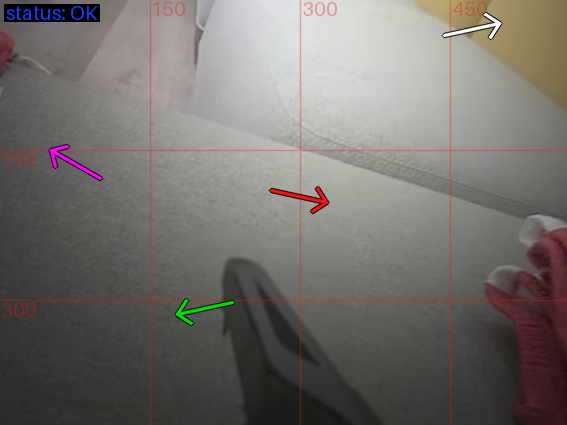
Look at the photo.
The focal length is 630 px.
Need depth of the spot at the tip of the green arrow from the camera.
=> 25.5 cm
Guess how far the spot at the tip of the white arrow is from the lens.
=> 164.5 cm
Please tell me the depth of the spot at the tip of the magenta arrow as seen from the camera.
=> 32.7 cm
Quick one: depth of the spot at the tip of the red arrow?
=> 40.6 cm
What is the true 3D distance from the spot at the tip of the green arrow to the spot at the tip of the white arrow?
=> 155.7 cm
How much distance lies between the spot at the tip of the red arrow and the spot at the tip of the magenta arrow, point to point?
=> 17.0 cm
